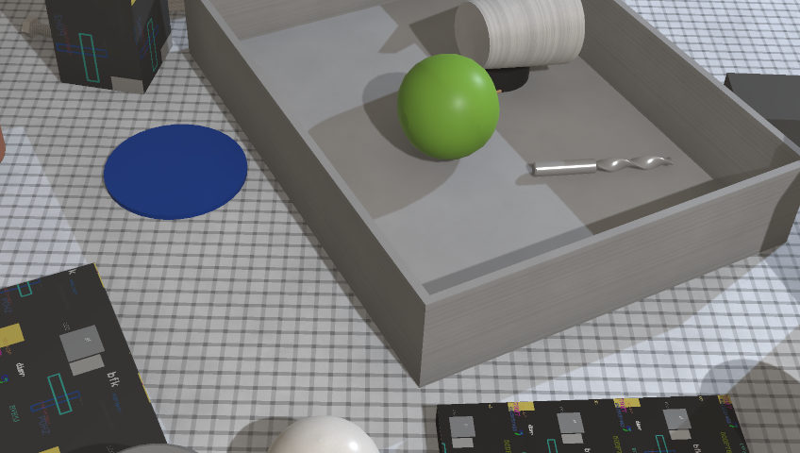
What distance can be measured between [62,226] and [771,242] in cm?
49.8

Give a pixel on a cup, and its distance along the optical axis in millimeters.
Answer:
(520, 32), 878 millimeters

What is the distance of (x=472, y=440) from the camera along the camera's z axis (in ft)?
2.190

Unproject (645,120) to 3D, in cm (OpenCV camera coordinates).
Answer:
(19.6, -8.4, 91.9)

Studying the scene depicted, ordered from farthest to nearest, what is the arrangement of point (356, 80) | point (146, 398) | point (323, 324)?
point (356, 80), point (323, 324), point (146, 398)

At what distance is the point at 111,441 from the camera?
623 mm

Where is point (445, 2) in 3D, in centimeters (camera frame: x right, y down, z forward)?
(4.1, -20.1, 103.5)

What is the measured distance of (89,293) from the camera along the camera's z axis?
70.1 cm

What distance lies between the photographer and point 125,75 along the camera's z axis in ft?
2.995

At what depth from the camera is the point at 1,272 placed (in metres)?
0.774

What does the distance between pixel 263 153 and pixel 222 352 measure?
0.189 m

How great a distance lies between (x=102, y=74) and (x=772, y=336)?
1.775ft

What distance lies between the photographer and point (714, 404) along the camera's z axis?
2.277 ft

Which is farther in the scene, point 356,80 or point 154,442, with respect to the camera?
point 356,80

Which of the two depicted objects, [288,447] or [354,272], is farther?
[354,272]

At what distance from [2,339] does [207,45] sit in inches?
12.92

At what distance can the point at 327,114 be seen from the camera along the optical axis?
909 mm

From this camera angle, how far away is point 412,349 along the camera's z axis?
0.705 m
